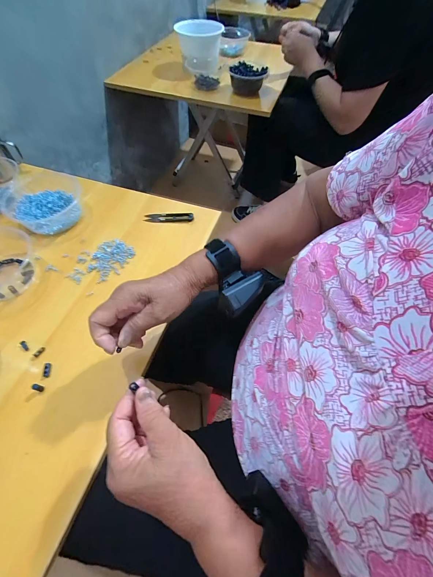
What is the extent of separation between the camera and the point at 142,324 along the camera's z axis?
0.950 feet

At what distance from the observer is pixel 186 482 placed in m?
0.205

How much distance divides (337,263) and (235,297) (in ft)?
0.438

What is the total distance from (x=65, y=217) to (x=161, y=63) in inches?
34.52

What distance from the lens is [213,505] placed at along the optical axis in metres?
0.202

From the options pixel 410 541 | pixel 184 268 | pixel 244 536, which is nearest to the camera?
pixel 410 541

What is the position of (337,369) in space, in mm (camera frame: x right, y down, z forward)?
(93, 63, 199)

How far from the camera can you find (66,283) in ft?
1.509

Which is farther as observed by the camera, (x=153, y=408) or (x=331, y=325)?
(x=153, y=408)

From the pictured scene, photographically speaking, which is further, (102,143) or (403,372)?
(102,143)

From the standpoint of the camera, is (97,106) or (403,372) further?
(97,106)

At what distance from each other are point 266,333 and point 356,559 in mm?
190

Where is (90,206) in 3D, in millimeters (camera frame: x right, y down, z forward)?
(-272, -176, 556)

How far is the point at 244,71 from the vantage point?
839 millimetres

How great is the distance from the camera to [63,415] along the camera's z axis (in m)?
0.352

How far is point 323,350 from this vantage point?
205mm

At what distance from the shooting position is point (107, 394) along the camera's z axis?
374 millimetres

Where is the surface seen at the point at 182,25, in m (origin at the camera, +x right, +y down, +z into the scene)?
(-0.113, -0.868, 0.851)

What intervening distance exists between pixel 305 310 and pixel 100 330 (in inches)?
8.44

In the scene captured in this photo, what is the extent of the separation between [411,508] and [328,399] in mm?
66

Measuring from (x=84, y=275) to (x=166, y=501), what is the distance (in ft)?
1.252

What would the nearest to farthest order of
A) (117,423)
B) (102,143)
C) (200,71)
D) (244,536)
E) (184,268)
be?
(244,536) → (117,423) → (184,268) → (200,71) → (102,143)

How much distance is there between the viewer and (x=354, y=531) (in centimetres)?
15.3
